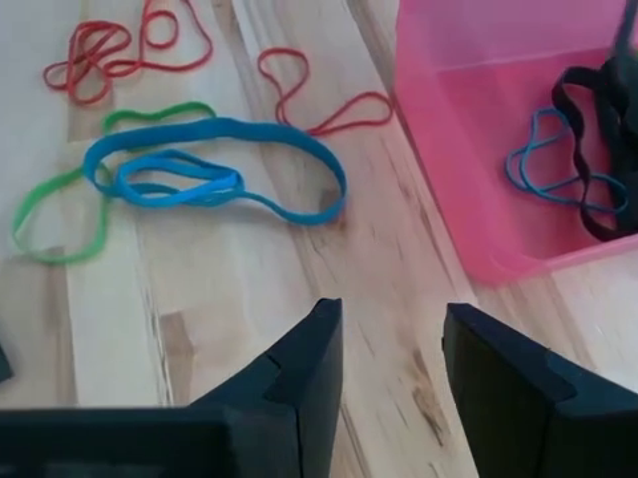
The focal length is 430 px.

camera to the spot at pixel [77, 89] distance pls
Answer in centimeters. It's about 29.8 cm away.
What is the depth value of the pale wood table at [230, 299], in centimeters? 24.5 cm.
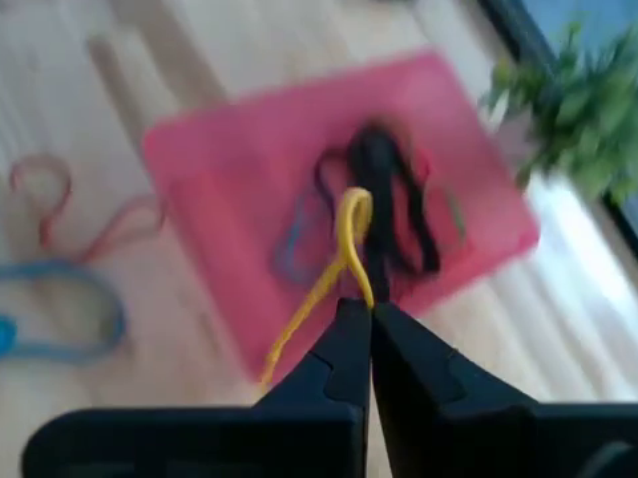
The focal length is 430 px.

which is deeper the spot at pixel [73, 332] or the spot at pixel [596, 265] I think the spot at pixel [596, 265].
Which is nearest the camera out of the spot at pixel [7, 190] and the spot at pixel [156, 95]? The spot at pixel [7, 190] is the nearer one.
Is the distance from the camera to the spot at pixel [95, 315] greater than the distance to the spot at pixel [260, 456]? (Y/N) Y.
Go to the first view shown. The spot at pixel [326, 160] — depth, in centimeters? Around 28.0 cm.
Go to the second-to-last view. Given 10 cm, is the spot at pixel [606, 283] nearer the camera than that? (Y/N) N.
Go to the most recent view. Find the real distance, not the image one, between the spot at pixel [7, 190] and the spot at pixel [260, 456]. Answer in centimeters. About 33.6 cm, straight-line.
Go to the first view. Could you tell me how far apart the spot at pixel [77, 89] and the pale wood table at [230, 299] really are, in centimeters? About 18.0 cm.
